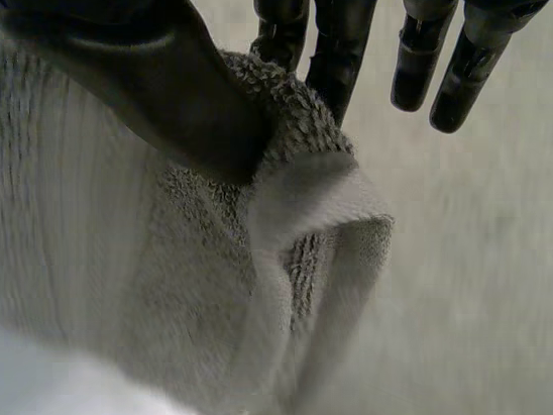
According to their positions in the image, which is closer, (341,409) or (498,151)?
(498,151)

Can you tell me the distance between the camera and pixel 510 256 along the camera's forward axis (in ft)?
1.938

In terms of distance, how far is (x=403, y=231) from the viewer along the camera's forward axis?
64.0cm

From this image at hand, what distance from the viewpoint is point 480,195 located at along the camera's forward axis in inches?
23.03

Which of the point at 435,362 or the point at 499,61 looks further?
the point at 435,362

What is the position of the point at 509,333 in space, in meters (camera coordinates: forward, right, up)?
(0.620, 0.375, -0.204)

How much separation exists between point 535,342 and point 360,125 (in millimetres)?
443

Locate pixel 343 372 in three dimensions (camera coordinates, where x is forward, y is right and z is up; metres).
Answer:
(0.744, 0.128, -0.312)

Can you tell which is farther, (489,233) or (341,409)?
(341,409)

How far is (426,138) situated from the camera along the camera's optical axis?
592 millimetres

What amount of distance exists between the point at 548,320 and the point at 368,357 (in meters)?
0.299

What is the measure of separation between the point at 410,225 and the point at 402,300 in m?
0.135

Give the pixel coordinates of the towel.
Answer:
[123,257]

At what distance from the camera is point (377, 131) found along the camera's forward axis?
615 mm

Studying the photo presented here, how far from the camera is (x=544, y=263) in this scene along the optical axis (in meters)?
0.575

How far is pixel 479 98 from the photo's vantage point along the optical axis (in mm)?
551

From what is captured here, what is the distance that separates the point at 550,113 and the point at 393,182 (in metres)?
0.231

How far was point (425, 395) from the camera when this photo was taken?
0.699 metres
